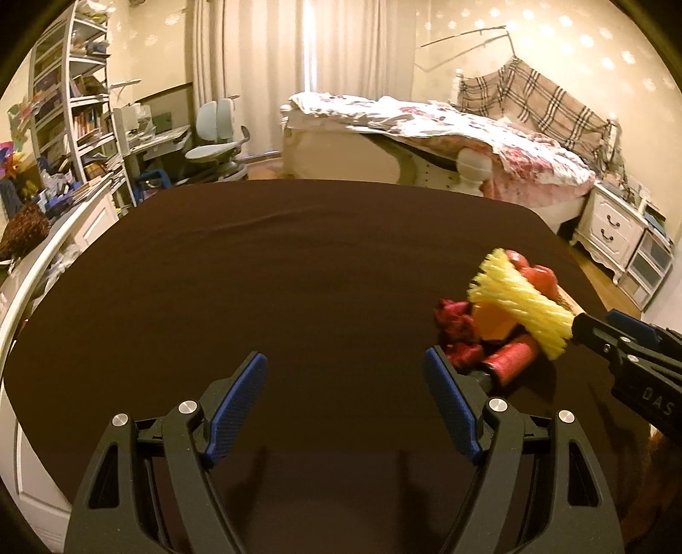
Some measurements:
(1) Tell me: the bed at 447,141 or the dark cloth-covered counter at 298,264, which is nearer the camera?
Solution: The dark cloth-covered counter
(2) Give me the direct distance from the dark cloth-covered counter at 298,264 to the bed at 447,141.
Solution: 54.7 centimetres
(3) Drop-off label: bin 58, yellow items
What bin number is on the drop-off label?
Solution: The label says bin 58.
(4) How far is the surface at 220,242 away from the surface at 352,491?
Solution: 27.3 centimetres
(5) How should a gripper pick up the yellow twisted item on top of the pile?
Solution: Gently, lifting straight up.
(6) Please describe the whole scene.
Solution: A dark-covered table fills the foreground, with a small pile of red, orange and yellow items on its right side and black gripper jaws with blue pads at the bottom. Behind it is a bedroom with a bed, a white nightstand, a grey chair at a desk, full shelves and pale curtains.
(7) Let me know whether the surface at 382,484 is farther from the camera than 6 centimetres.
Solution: Yes
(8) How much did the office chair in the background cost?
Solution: Can't tell from the photo.
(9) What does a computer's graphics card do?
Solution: It processes and produces the images shown on the screen.
